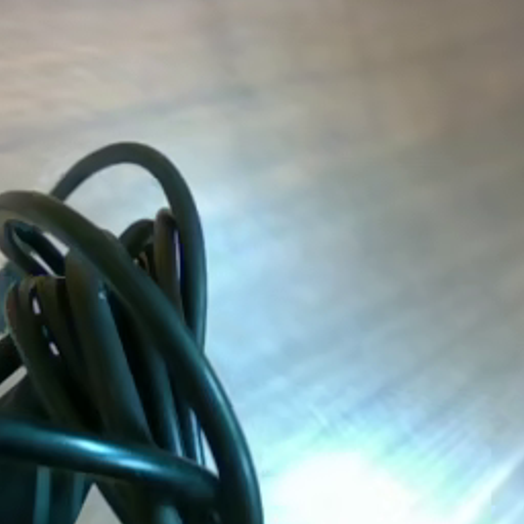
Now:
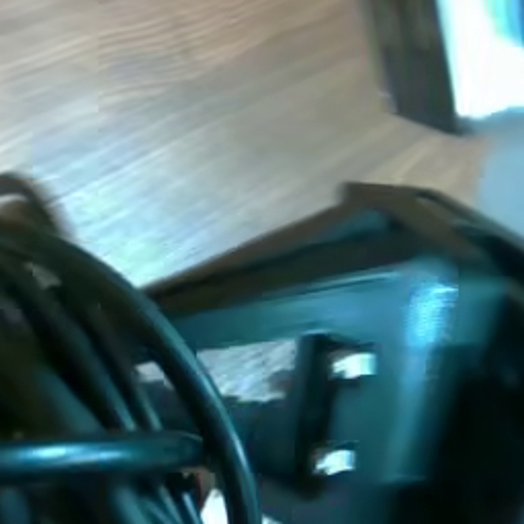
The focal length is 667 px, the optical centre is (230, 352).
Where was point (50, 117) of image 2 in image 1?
[260, 177]
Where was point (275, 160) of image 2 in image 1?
[434, 241]
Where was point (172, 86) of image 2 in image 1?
[360, 163]
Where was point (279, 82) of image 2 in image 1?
[447, 170]
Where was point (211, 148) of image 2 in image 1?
[383, 222]
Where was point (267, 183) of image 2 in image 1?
[424, 260]
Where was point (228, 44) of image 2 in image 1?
[410, 130]
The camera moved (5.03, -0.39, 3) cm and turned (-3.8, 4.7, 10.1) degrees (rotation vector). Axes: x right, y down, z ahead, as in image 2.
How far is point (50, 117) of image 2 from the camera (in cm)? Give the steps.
In image 1: (260, 177)
Lens distortion: small
Without the rotation = (260, 177) rotated by (3.8, -4.7, -10.1) degrees = (170, 131)
Shift in x = 170 - 50 = 120 px
Pixels from centre = 170 - 230 = -60 px
Depth = (focal length * move right - pixels from centre * move ahead) / shift = (667 * 5.03 - (-60) * 3) / 120 = (3355.01 - (-180)) / 120 = 3535.01 / 120 = 29.5 cm
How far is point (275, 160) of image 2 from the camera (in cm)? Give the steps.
In image 1: (434, 241)
Lens distortion: small
Without the rotation = (434, 241) rotated by (3.8, -4.7, -10.1) degrees = (352, 169)
Shift in x = 352 - 275 = 77 px
Pixels from centre = 352 - 230 = 122 px
Depth = (focal length * move right - pixels from centre * move ahead) / shift = (667 * 5.03 - 122 * 3) / 77 = (3355.01 - 366) / 77 = 2989.01 / 77 = 38.8 cm
